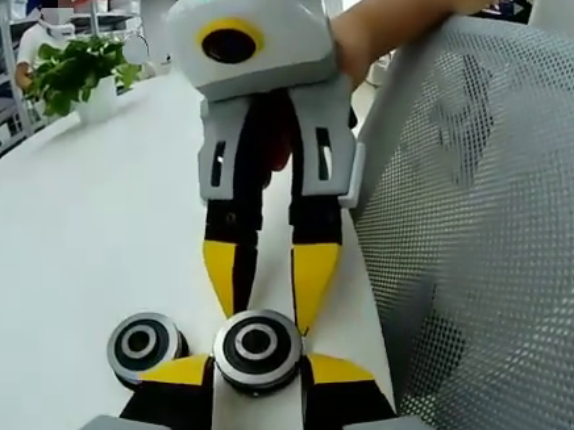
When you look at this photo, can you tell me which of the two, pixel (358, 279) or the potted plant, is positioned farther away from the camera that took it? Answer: The potted plant sits farther back.
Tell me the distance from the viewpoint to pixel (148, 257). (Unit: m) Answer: The depth is 0.190 metres.
